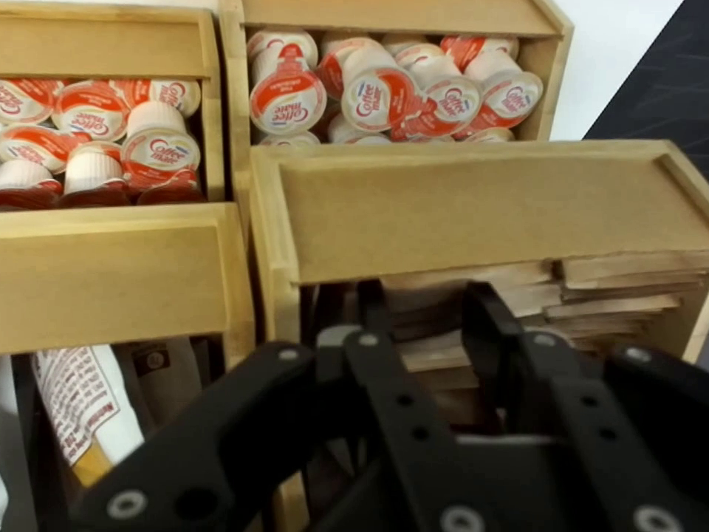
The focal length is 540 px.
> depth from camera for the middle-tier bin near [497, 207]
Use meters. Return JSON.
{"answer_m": 0.181}
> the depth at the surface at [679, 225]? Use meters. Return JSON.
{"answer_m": 0.188}
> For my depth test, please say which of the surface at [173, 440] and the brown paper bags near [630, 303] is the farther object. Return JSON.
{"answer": "brown paper bags near [630, 303]"}
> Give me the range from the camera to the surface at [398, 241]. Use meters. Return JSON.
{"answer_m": 0.166}
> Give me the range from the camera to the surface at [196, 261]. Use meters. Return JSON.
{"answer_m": 0.175}
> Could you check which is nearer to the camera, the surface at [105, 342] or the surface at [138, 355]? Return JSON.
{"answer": "surface at [105, 342]"}
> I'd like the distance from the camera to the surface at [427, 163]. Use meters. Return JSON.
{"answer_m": 0.189}
